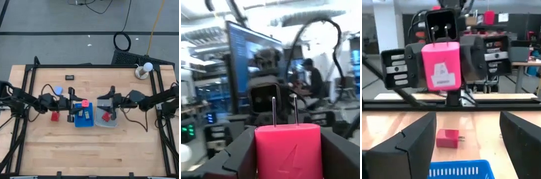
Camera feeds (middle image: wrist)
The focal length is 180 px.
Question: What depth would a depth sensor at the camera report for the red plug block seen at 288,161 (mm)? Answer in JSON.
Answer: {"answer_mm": 85}

